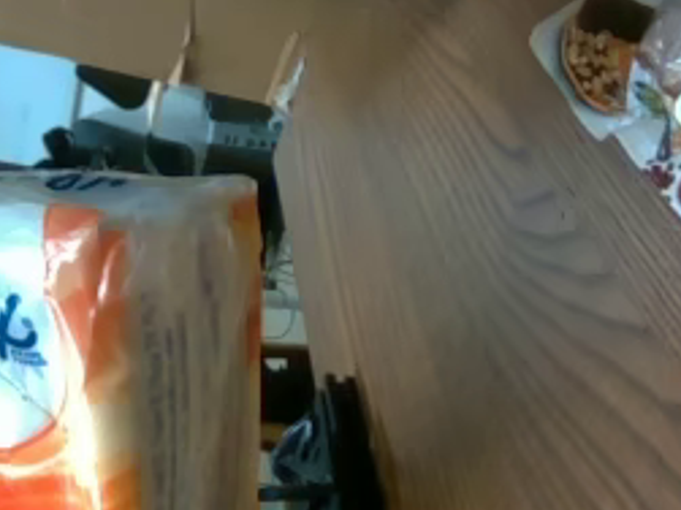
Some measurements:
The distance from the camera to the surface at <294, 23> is 36.4 in.
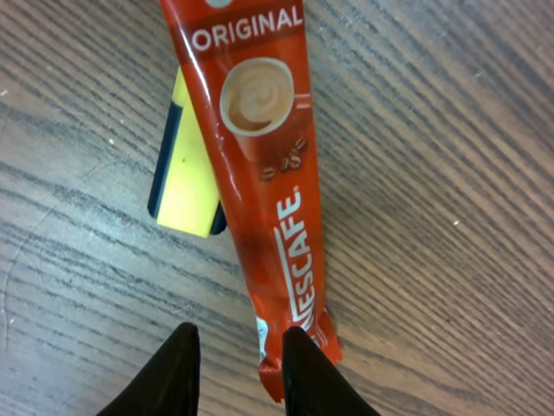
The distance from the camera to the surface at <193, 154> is 3.7 in.
